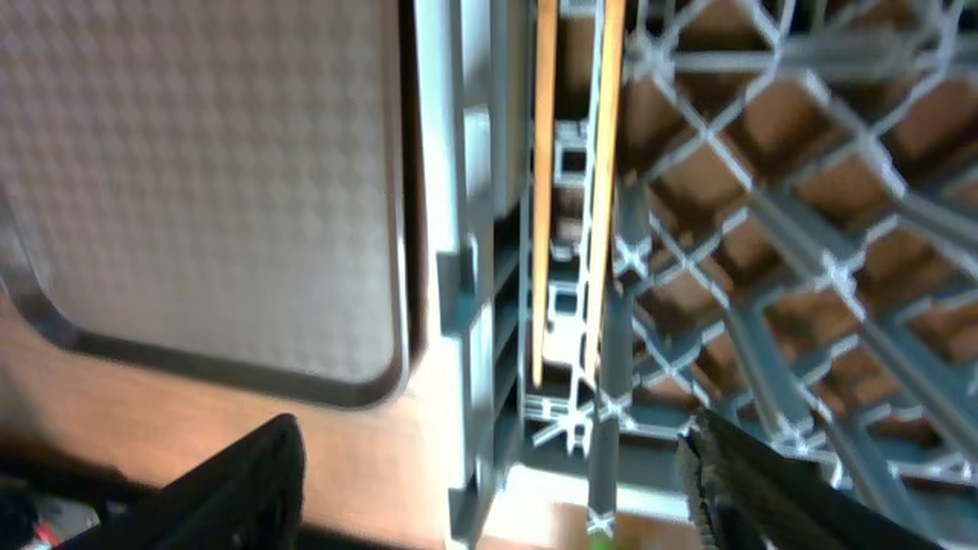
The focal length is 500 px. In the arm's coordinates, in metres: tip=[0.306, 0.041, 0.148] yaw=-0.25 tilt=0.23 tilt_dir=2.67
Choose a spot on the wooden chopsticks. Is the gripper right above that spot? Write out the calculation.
Wooden chopsticks: at (604, 184)
Spot straight below the gripper: (558, 233)
Error right in the image ≈ 0.018 m
Error up in the image ≈ 0.026 m
Image right, in the arm's axes = (cos(yaw), sin(yaw)) = (cos(-0.25), sin(-0.25)) = (0.969, -0.247)
Image up, in the arm's axes = (-sin(yaw), cos(yaw)) = (0.247, 0.969)
Move = error right × image right + error up × image up = 0.018 × (0.969, -0.247) + 0.026 × (0.247, 0.969) = (0.024, 0.021) m
Goal = tip + move = (0.306, 0.041) + (0.024, 0.021) = (0.330, 0.062) m
Length of the move = √(0.024² + 0.021²) = 0.032 m
Lined up (within 0.02 m)? 0.032 ≥ 0.02, so no
